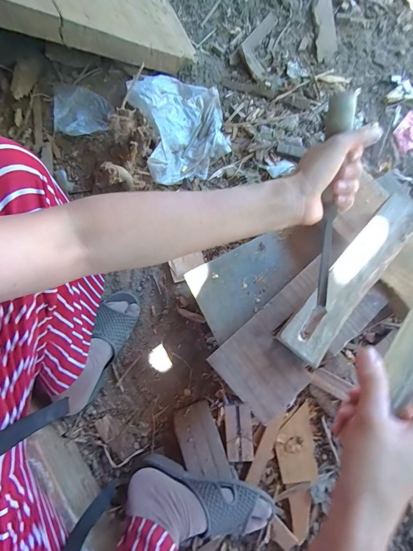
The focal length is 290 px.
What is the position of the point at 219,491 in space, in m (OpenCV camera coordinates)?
(0.022, 0.358, 0.478)

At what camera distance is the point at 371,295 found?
1.520ft

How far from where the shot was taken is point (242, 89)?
28.59 inches

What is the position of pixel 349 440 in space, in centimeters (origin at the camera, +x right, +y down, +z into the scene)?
(11.2, 12.9, 22.6)

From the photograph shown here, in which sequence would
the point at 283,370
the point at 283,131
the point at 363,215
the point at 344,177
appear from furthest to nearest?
the point at 283,131, the point at 363,215, the point at 283,370, the point at 344,177

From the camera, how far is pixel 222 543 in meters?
0.551

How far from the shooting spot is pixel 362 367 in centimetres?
25.2

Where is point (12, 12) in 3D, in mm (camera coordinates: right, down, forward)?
(-315, -427, 469)

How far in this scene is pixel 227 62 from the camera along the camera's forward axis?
74.8cm

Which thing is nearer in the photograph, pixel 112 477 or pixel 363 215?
pixel 363 215

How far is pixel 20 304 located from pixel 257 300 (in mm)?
347

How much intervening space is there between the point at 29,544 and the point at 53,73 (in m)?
0.890

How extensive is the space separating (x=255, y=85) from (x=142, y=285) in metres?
0.570

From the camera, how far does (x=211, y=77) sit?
0.746m

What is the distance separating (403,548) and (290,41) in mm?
1153

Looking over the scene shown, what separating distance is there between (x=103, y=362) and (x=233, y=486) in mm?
319

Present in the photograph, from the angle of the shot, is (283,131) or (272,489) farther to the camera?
(283,131)

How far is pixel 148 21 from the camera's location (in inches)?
25.89

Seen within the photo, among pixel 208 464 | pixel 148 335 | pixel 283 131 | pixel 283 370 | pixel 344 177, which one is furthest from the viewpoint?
pixel 283 131

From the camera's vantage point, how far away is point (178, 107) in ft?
2.253

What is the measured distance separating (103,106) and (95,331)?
518 mm

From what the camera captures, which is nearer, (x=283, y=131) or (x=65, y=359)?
(x=65, y=359)

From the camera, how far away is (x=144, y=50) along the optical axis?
0.629 meters
